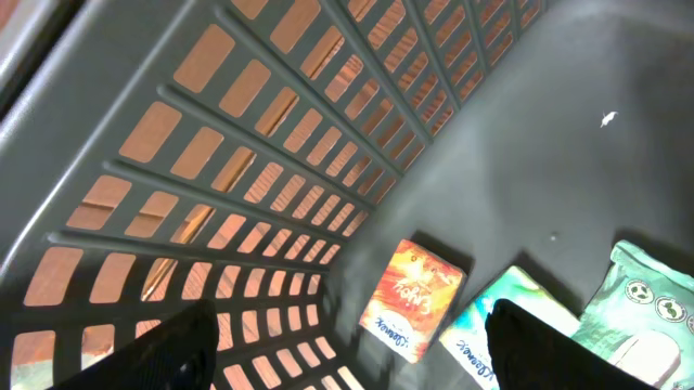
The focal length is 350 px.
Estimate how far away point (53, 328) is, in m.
0.14
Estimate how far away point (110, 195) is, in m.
0.14
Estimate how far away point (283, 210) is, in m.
0.22
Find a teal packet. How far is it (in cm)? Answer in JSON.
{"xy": [634, 330], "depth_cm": 19.5}
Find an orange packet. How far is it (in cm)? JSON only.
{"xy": [408, 304], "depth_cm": 25.3}
